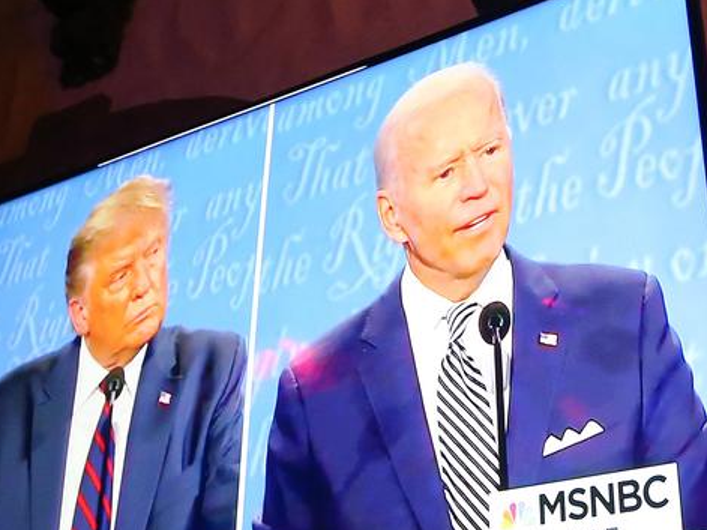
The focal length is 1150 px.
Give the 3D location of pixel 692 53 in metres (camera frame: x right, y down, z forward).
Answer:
(0.55, -0.34, 1.87)

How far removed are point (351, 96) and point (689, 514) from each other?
114cm

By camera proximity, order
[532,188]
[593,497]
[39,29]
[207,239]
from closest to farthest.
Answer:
[593,497] < [532,188] < [207,239] < [39,29]

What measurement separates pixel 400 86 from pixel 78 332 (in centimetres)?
89

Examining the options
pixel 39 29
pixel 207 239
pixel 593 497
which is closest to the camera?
pixel 593 497

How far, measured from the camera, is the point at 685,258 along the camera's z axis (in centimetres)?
172

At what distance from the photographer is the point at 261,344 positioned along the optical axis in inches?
85.0

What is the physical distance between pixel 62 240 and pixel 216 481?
0.86 meters

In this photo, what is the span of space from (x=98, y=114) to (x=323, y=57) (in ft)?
2.84

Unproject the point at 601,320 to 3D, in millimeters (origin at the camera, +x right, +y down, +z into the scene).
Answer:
(383, 87, 1764)

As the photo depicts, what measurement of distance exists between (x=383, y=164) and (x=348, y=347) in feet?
1.23

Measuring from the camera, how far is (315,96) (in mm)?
2381

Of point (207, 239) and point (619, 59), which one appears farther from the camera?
point (207, 239)

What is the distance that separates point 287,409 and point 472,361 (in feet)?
1.22

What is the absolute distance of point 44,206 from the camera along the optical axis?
9.18 feet

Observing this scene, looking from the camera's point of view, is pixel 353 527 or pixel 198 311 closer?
pixel 353 527

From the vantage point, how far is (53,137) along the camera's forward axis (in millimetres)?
3457

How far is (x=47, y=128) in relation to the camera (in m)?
3.50

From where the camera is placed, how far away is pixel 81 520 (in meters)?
2.24

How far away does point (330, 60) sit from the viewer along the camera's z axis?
280 cm

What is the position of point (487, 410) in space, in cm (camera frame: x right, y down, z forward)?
(21, 23, 180)

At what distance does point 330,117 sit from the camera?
233 centimetres

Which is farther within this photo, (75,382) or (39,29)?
(39,29)
